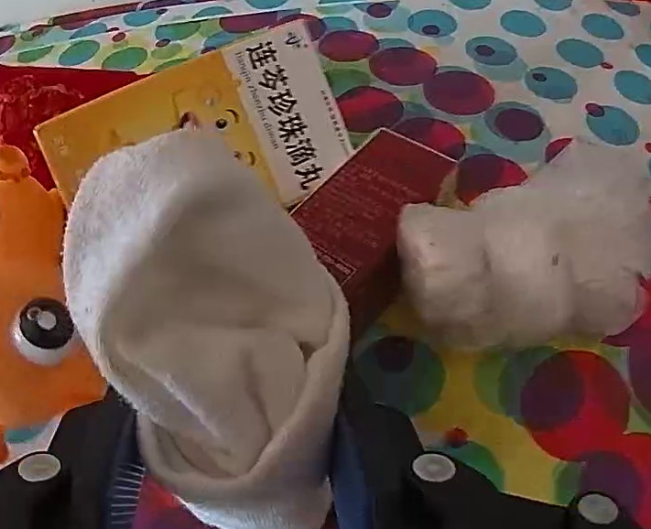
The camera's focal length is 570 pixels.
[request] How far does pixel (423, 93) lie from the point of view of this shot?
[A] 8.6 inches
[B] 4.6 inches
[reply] [A] 8.6 inches
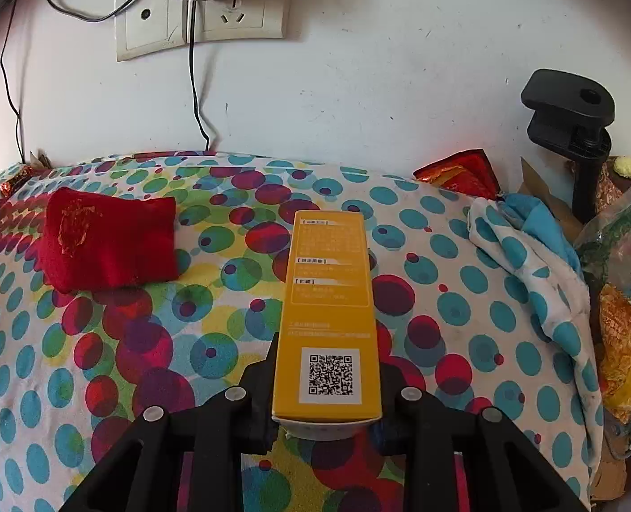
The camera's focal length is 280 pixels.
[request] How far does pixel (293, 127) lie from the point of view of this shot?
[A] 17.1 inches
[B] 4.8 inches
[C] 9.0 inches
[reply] [C] 9.0 inches
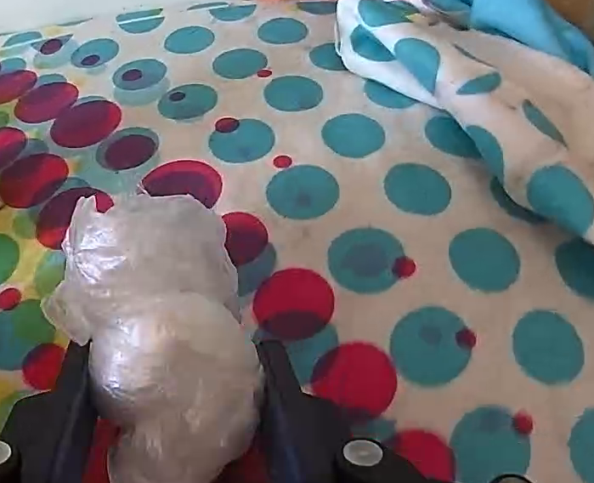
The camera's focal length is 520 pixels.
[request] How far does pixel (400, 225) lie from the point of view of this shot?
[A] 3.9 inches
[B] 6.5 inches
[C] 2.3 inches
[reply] [B] 6.5 inches
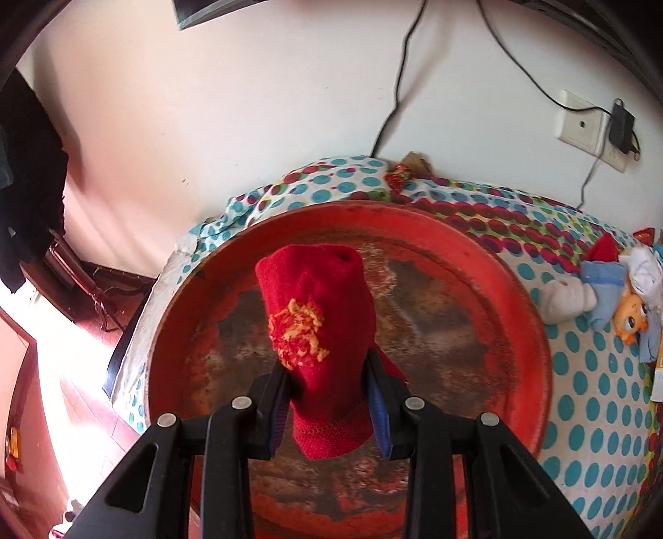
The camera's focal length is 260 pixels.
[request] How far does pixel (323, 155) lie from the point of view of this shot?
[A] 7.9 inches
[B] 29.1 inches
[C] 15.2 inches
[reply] [C] 15.2 inches
